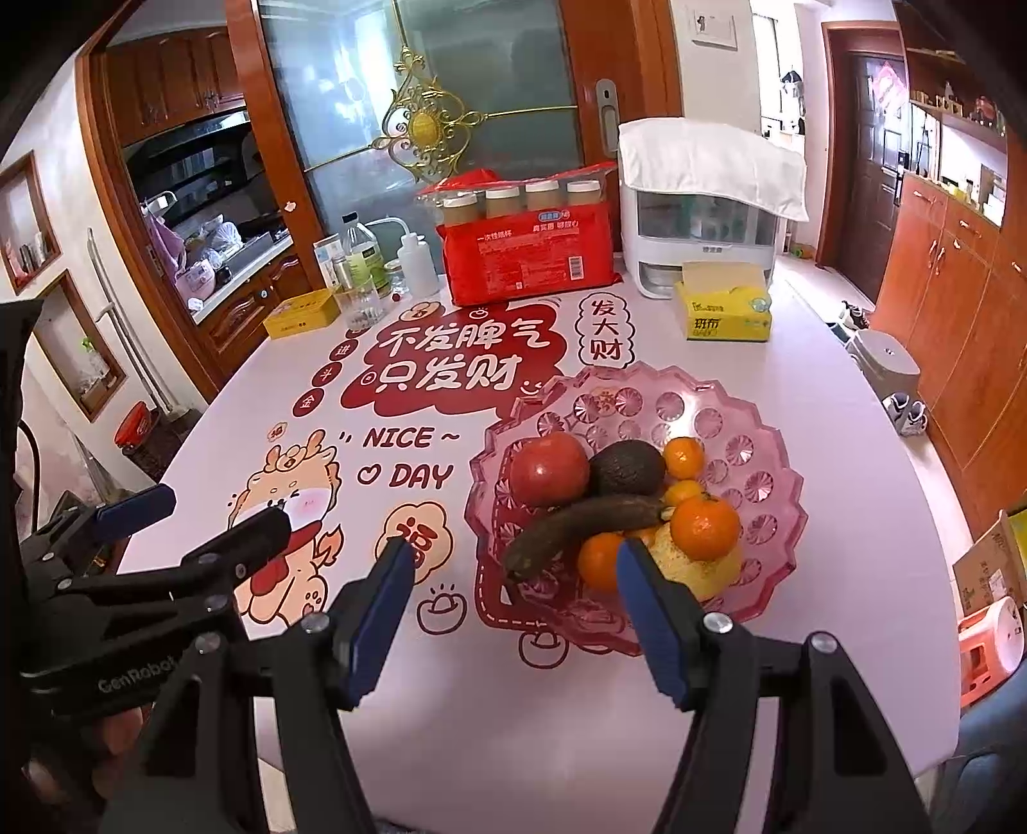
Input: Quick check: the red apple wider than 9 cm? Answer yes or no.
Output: no
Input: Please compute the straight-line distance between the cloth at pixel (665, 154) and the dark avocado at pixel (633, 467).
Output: around 43.4 cm
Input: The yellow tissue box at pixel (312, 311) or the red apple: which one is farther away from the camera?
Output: the yellow tissue box
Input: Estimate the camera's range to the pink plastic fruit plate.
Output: around 38.3 cm
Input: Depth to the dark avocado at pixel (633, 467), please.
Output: around 31.8 cm
